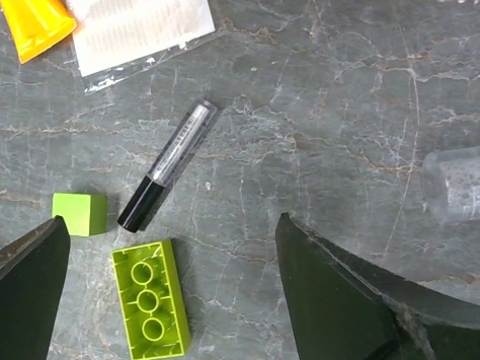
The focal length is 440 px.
To be horizontally centred in the photo, the green cube near <81, 207> would need to move right.
Toward the orange tube, the green cube near <81, 207> must move in the image in this vertical direction: up.
